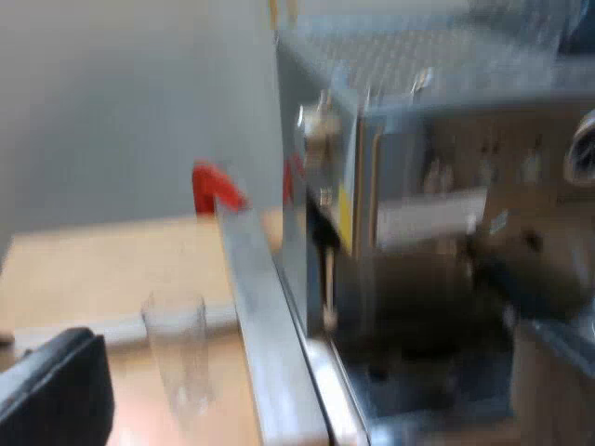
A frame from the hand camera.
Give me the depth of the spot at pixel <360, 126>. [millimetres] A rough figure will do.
303 millimetres.
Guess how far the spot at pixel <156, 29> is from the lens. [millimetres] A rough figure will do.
1074 millimetres.
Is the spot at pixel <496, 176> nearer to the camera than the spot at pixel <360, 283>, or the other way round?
The spot at pixel <496, 176>.
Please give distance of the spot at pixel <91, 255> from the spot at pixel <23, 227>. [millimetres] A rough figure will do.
555 millimetres.
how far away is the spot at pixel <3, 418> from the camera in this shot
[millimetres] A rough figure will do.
81 millimetres.
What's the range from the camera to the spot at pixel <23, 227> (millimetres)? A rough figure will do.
1199 millimetres.
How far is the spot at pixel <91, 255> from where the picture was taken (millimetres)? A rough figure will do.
743 millimetres.
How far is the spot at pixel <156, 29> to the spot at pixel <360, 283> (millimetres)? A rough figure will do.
797 millimetres.
